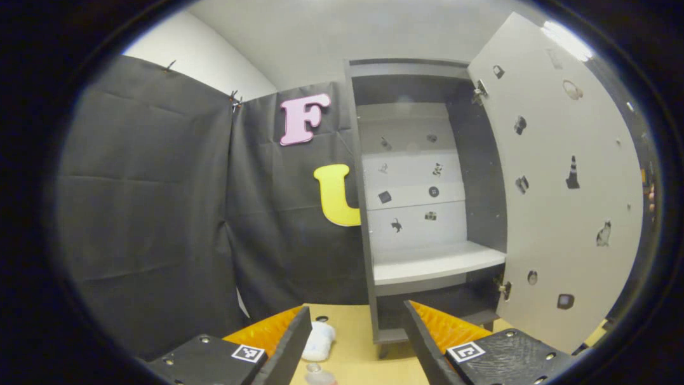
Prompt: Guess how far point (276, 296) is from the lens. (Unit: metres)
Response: Roughly 0.900 metres.

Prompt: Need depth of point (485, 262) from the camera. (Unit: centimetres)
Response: Roughly 38.7 centimetres.

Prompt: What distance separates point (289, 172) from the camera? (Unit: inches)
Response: Roughly 38.6 inches.

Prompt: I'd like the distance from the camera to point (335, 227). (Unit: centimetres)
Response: Roughly 90.1 centimetres.

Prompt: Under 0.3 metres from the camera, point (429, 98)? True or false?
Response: False.

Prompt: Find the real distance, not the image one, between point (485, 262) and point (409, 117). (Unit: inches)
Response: Roughly 25.3 inches.

